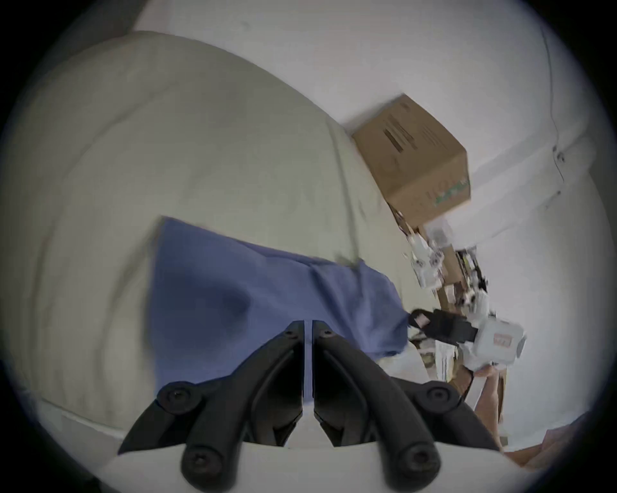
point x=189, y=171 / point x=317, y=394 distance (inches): 10
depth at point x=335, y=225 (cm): 36
